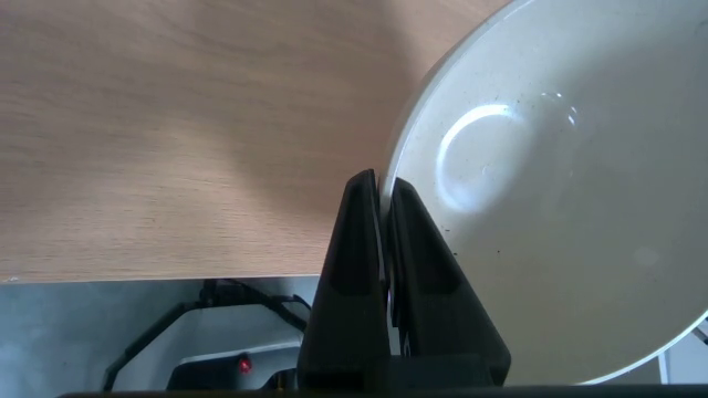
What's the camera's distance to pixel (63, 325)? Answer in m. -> around 0.75 metres
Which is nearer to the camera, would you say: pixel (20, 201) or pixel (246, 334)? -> pixel (20, 201)
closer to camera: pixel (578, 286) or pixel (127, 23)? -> pixel (578, 286)
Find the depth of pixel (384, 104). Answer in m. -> around 0.27 metres
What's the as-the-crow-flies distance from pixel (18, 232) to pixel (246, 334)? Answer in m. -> around 0.63 metres
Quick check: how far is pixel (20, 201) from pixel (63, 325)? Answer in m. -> around 0.80 metres
